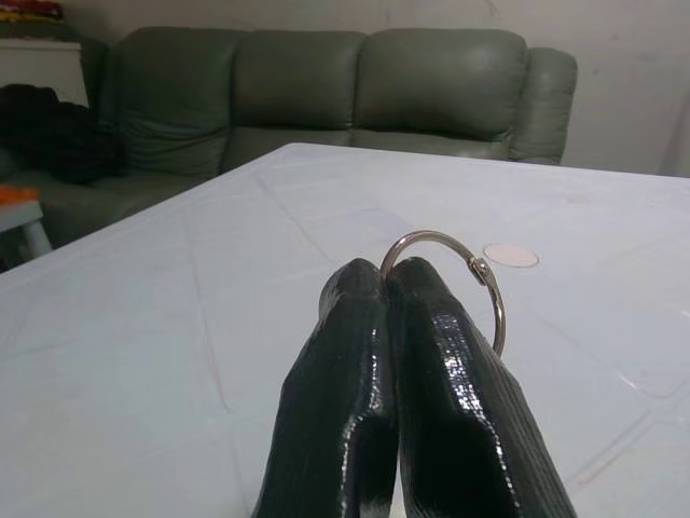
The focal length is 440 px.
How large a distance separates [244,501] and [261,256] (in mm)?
230

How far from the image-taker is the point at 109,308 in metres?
0.30

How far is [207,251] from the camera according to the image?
0.38 metres

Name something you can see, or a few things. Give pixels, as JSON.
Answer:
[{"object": "key ring", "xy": [458, 270]}]

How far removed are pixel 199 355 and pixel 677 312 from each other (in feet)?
1.08

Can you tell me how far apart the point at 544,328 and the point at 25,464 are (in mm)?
289

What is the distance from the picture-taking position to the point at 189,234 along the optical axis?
1.359 ft

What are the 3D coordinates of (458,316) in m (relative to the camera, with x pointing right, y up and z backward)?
(0.018, -0.010, -0.071)

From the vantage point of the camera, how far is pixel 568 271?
14.34 inches

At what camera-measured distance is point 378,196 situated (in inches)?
21.14

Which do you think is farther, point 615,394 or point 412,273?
point 615,394

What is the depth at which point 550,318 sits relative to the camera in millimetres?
298

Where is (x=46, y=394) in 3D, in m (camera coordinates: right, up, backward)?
(-0.152, -0.071, -0.220)

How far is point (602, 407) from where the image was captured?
22.4 cm

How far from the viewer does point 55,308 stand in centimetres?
29.4

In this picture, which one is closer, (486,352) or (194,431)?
(486,352)

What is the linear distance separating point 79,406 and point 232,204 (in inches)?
12.33

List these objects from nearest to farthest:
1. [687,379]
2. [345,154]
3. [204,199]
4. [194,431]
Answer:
[194,431], [687,379], [204,199], [345,154]
